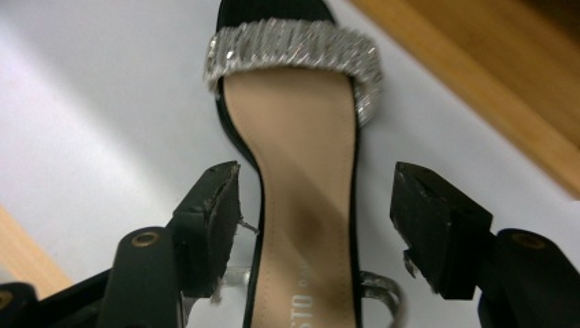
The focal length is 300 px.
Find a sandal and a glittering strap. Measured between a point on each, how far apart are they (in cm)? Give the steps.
Sandal: at (293, 77), depth ≈ 18.1 cm
Glittering strap: at (268, 44), depth ≈ 14.9 cm
Offset across the image ≈ 1.5 cm
Depth offset = 18.1 − 14.9 = 3.2 cm
Total distance = √(offset across the image² + depth offset²) = √(1.5² + 3.2²) = 3.5 cm
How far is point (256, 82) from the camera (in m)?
0.177
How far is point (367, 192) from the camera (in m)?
0.187
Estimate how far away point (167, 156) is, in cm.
18.6
